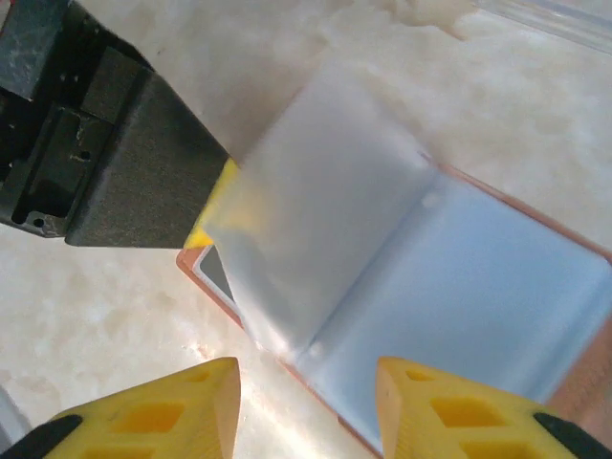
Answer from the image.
From this vantage point, how far off is the plastic sleeves at [382, 239]?
a) 0.101 m
b) 0.145 m
b
How far off is the point at [460, 76] from the plastic sleeves at [382, 239]?
a) 0.083 m
b) 0.052 m
a
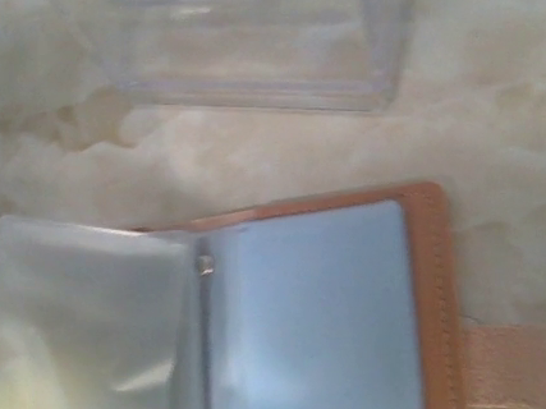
From this vantage point, how far off is the point at [432, 341]?
a) 0.072 m
b) 0.038 m
c) 0.137 m
c
How far off is the point at [136, 111] from the point at [432, 341]?
a) 0.137 m
b) 0.270 m
a
